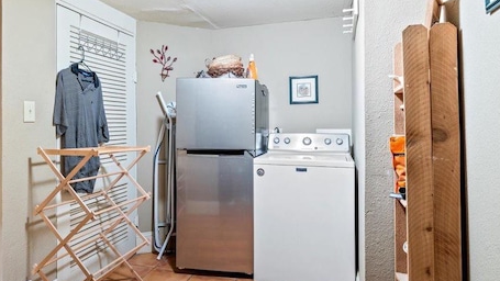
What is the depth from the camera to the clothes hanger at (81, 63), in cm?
231.2
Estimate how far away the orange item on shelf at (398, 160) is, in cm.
124.5
